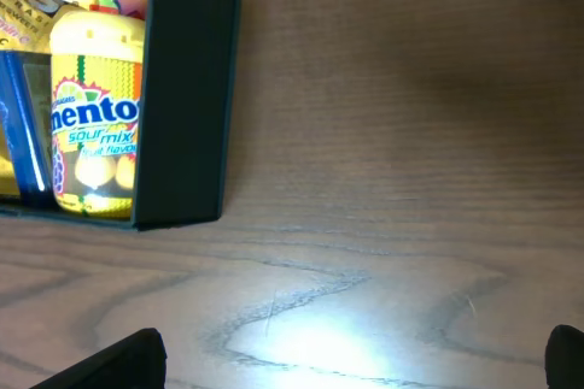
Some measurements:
Are my fingertips within 13 centimetres of the blue Oreo pack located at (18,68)? Yes or no?
No.
